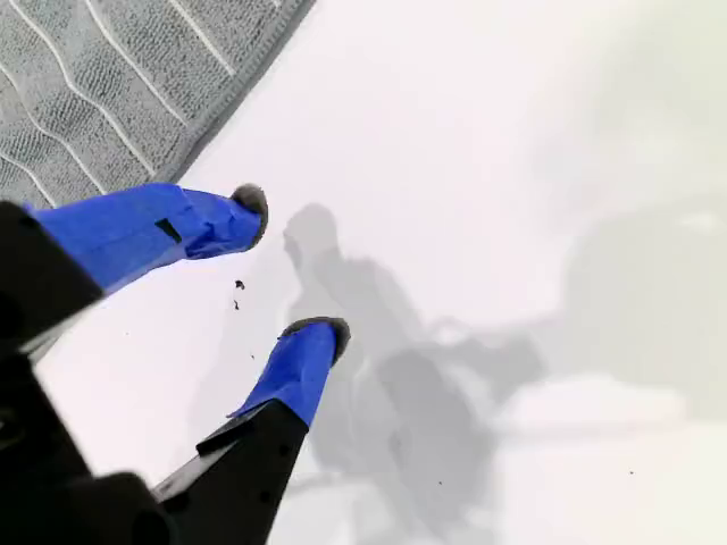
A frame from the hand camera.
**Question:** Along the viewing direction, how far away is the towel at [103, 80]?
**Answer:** Roughly 0.190 metres.

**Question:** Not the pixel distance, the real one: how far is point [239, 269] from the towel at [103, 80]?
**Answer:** Roughly 0.087 metres.

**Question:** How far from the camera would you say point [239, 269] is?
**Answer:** Roughly 0.182 metres.

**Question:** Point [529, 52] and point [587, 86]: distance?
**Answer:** Roughly 0.017 metres.

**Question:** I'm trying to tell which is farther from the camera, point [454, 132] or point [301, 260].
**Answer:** Point [301, 260].

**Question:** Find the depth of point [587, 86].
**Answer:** Roughly 0.129 metres.

